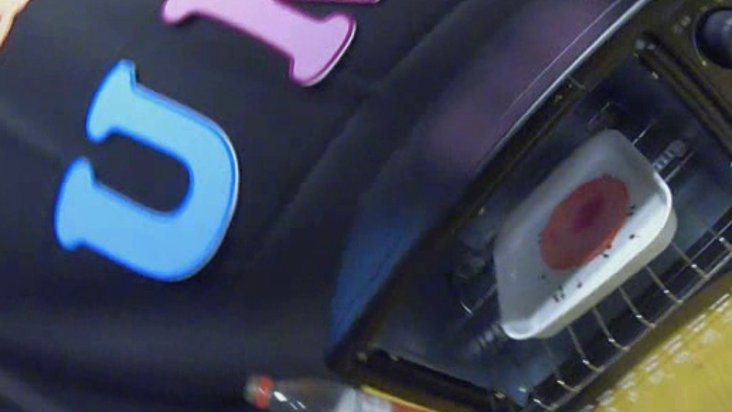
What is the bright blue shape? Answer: It is a letter U.
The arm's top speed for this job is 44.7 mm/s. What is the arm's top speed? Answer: The arm's top speed is 44.7 mm/s.
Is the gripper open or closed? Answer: The gripper can't be seen clearly in this photo, so I can't tell.
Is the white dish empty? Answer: No, something is in it
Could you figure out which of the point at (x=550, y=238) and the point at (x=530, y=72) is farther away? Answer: the point at (x=550, y=238)
